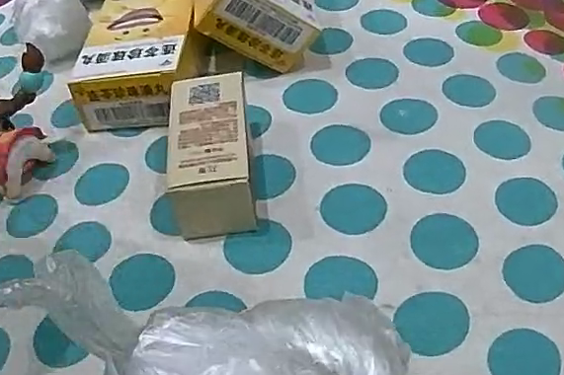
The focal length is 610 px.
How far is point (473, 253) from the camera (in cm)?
20.7
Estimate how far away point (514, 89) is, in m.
0.258
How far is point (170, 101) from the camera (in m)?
0.255
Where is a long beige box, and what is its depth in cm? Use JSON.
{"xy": [205, 171], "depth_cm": 20.6}
